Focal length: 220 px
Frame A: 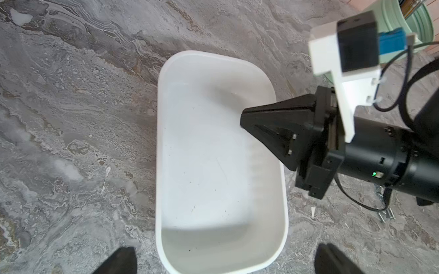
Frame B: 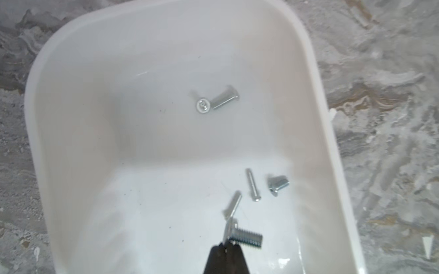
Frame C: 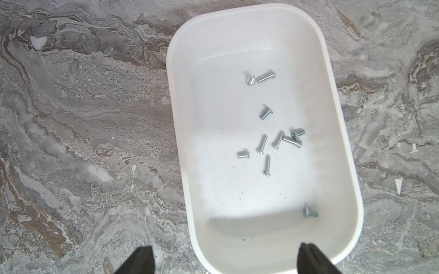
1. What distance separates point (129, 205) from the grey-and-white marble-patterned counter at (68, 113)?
approx 5.1 inches
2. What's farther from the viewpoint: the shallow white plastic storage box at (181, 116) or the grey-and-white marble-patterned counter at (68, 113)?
The grey-and-white marble-patterned counter sits farther back.
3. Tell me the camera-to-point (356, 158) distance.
About 10.6 inches.
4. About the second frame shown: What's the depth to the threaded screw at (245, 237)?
Somewhere near 7.2 inches.
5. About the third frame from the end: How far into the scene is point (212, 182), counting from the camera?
12.3 inches or so.
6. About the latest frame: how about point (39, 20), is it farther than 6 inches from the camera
yes
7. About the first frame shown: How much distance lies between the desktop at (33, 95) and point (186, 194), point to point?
8.1 inches or so.
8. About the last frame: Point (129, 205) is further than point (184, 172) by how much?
2.4 inches farther.
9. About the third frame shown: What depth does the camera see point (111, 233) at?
Somewhere near 10.4 inches.
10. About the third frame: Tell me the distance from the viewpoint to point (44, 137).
It's about 10.8 inches away.
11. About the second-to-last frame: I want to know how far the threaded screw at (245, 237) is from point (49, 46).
Estimated: 6.9 inches.
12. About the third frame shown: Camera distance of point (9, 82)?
11.0 inches.
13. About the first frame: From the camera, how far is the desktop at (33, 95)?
About 10.0 inches.
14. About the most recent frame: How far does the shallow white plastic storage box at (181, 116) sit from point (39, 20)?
Roughly 9.5 inches.
